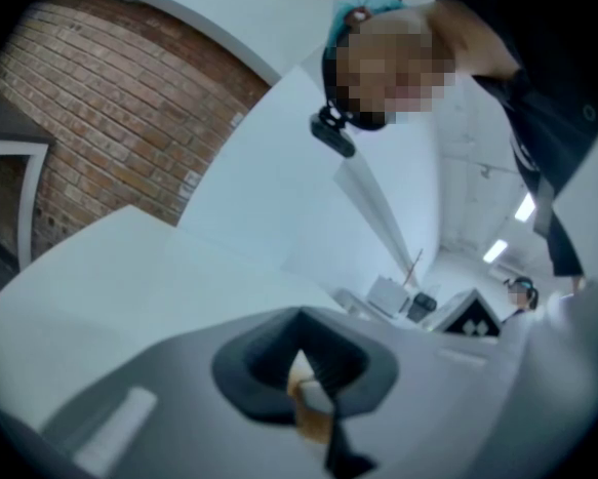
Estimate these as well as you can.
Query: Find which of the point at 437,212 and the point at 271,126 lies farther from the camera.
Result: the point at 437,212
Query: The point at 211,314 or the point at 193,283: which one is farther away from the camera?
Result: the point at 193,283
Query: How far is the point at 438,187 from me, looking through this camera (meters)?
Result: about 1.943 m
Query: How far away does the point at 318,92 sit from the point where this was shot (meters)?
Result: about 0.442 m
